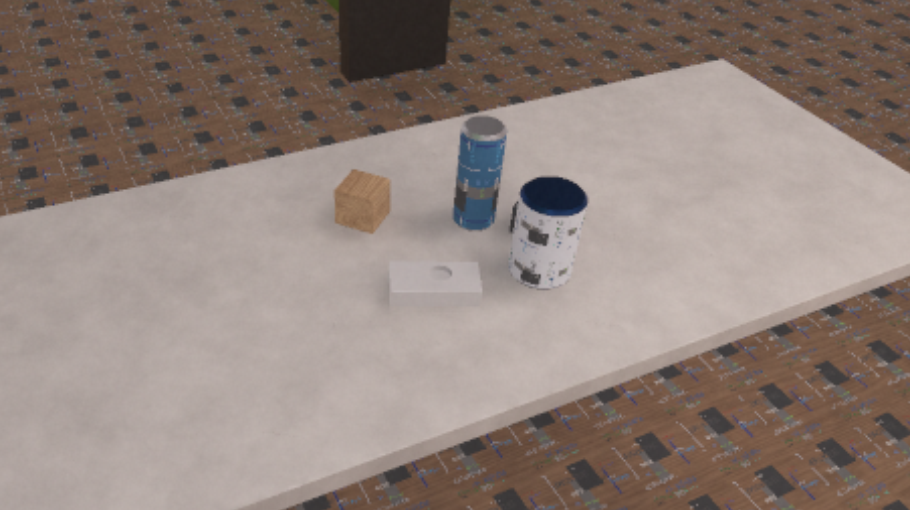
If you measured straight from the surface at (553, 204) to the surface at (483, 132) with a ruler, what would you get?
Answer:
128 mm.
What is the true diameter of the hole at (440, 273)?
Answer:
27 mm.
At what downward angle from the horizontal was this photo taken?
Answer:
38 degrees.
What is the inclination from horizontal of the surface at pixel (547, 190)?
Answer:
0 degrees.
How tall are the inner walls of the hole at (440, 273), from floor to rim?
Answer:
7 mm.
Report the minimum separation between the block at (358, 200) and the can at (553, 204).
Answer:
169 mm.
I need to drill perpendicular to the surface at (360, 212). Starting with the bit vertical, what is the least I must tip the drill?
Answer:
90 degrees.
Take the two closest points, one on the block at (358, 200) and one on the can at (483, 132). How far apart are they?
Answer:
80 mm.
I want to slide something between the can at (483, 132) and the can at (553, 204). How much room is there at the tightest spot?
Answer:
57 mm.
